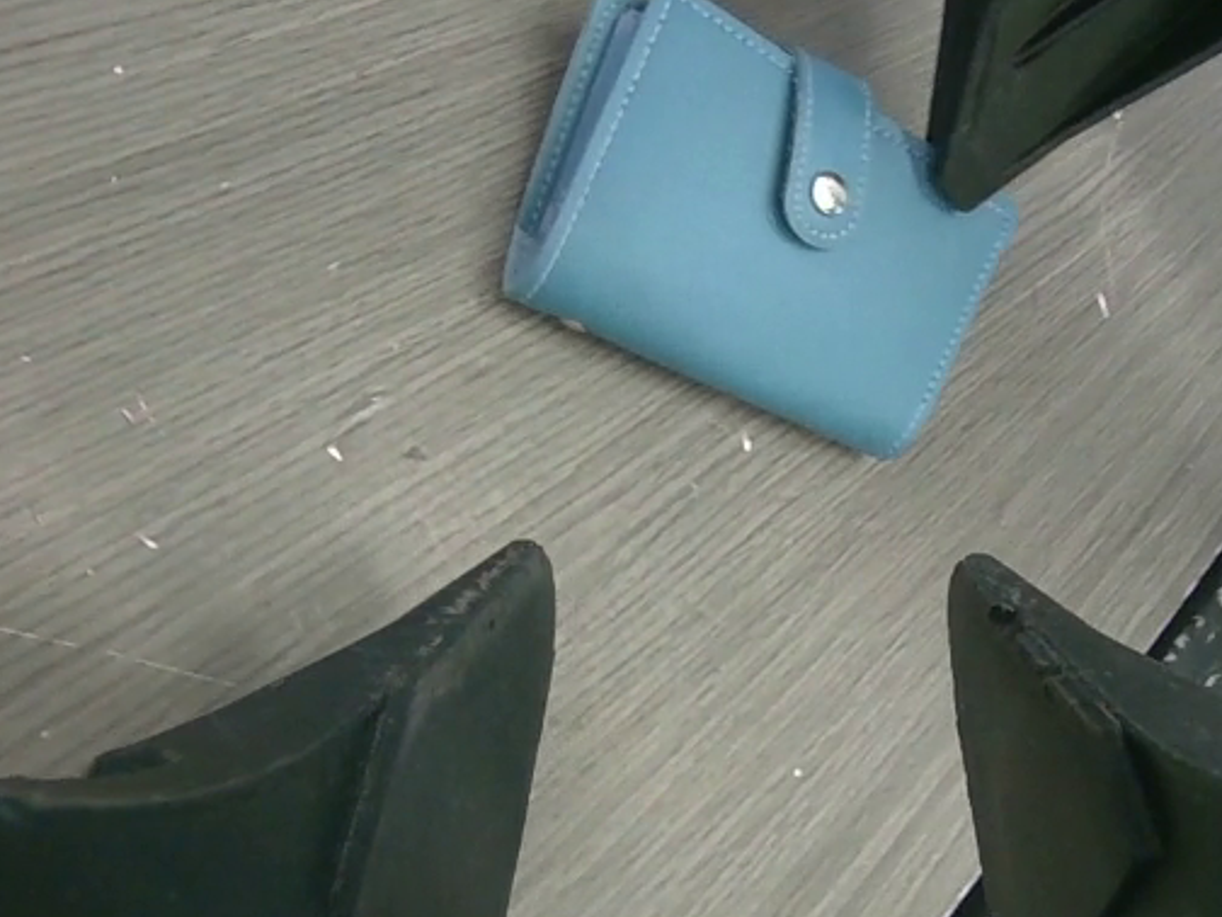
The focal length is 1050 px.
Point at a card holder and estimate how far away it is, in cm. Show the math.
Pixel: (740, 236)
Endpoints: (551, 122), (976, 312)
Span in the image = sqrt((976 - 551)^2 + (312 - 122)^2) = 466 px
Physical span ≈ 11.0 cm
Distance = focal length * physical span / span in the image = 1050 * 11.0 / 466 = 24.8 cm
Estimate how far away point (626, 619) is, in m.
0.23
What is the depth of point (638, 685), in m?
0.22
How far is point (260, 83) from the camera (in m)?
0.20
